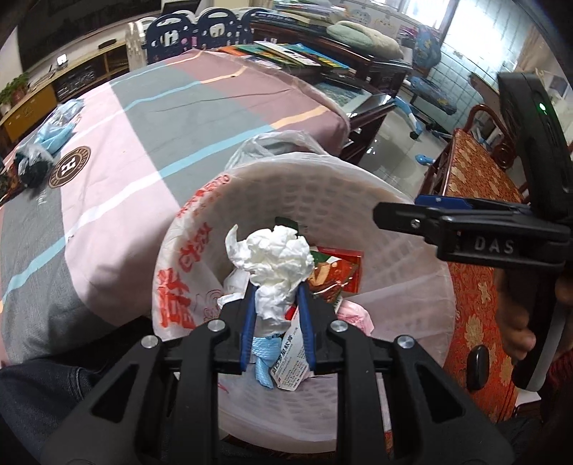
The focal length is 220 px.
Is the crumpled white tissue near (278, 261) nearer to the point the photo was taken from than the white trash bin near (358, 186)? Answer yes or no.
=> yes
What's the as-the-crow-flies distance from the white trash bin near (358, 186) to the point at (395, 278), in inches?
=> It comes to 4.8in.
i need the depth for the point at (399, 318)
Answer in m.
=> About 0.219m from the camera.
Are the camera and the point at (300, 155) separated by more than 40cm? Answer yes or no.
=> no
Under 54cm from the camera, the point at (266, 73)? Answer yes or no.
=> yes
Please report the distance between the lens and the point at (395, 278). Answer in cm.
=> Depth: 24.1cm.
